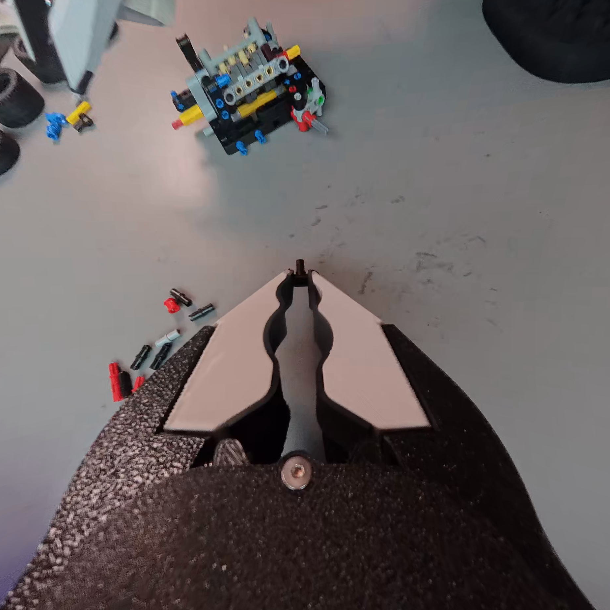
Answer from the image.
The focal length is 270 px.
What's the distance to the part-built brick assembly at (251, 92) from the camera position? I'd say 0.188 metres.
How far from the camera would you say point (56, 139) is? Looks like 0.229 metres.
What depth does the camera see the grey table at (436, 157) at? Approximately 0.181 metres.
